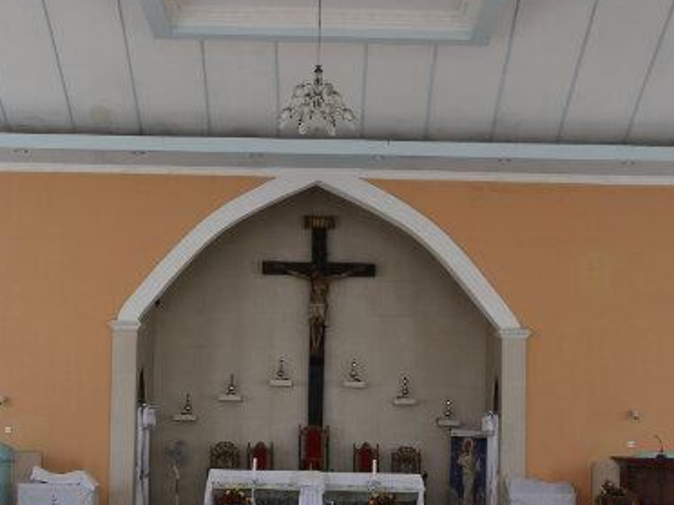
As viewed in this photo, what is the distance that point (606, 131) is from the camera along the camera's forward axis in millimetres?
12612

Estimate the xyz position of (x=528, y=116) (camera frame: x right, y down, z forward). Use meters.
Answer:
(2.23, -1.57, 12.42)

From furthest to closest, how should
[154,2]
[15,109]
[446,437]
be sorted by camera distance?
1. [446,437]
2. [15,109]
3. [154,2]

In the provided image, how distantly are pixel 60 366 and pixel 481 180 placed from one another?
5.83 m

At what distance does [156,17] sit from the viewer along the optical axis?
10193 mm

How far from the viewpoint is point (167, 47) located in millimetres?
11433

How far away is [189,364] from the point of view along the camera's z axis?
1505cm

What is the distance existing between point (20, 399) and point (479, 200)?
20.8 feet

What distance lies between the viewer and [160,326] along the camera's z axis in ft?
49.7

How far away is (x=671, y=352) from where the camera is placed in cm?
1317

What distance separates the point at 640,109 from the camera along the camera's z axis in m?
12.3

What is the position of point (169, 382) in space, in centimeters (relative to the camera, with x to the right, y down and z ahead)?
(-244, 190, 1500)

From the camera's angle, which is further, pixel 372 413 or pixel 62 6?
pixel 372 413

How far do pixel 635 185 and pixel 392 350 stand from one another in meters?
4.09

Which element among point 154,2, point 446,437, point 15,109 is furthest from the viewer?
point 446,437

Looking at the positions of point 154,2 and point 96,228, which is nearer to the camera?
point 154,2

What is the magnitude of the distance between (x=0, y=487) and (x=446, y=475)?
6.15 meters

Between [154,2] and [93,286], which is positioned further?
[93,286]

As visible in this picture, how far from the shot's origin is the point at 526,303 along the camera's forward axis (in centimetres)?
1328

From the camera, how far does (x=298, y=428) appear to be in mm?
14803

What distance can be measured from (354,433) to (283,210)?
341 cm

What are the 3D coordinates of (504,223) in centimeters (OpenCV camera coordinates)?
(213, -36, 1341)

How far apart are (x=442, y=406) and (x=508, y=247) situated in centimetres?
284
